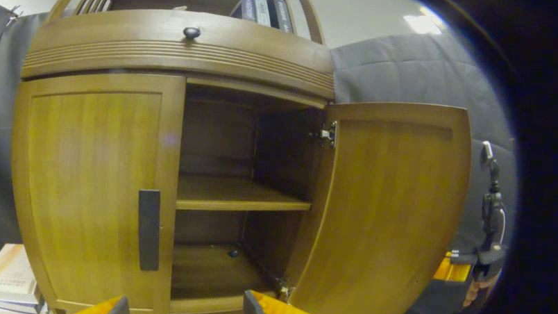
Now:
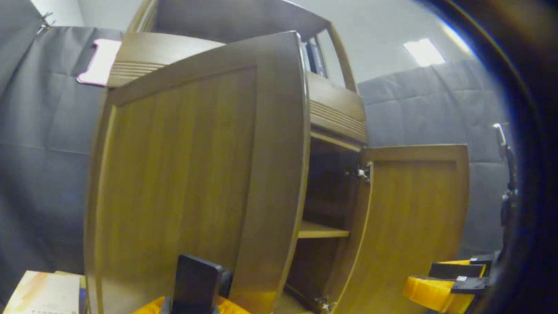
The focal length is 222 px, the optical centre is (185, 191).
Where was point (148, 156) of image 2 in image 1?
[17, 163]
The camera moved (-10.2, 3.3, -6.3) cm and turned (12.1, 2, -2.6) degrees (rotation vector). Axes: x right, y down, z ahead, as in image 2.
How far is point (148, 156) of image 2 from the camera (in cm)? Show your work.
Same point in image 1: (17, 163)
Lens distortion: too large to triangulate
Depth ≈ 19.8 cm
